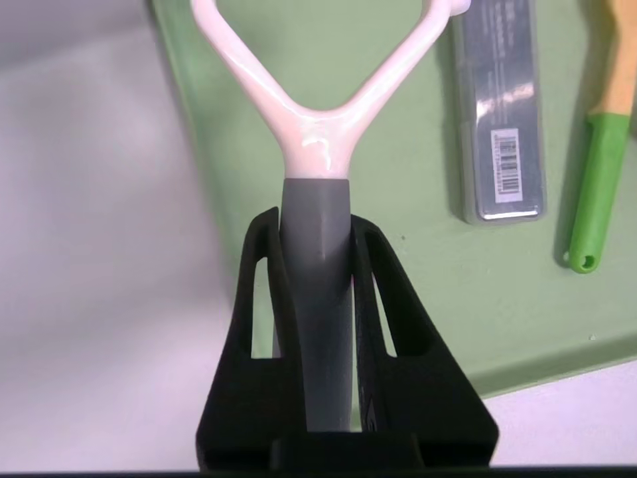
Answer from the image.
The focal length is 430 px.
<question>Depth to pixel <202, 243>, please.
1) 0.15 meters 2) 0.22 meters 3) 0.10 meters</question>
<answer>2) 0.22 meters</answer>
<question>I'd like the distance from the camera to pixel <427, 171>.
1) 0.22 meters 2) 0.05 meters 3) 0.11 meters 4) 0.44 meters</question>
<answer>1) 0.22 meters</answer>
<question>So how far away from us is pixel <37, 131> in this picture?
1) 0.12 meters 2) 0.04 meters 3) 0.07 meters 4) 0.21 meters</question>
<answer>4) 0.21 meters</answer>
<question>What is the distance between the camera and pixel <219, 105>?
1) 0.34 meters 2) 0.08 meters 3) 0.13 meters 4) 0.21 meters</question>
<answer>4) 0.21 meters</answer>
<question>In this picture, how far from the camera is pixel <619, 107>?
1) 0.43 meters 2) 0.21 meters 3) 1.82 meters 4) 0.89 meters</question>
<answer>2) 0.21 meters</answer>
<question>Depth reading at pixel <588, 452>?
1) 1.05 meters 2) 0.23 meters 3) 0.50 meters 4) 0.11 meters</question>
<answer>2) 0.23 meters</answer>
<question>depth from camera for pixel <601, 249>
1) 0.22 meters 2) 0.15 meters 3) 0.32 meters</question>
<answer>1) 0.22 meters</answer>
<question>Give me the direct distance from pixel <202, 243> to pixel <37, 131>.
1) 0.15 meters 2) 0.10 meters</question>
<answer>2) 0.10 meters</answer>
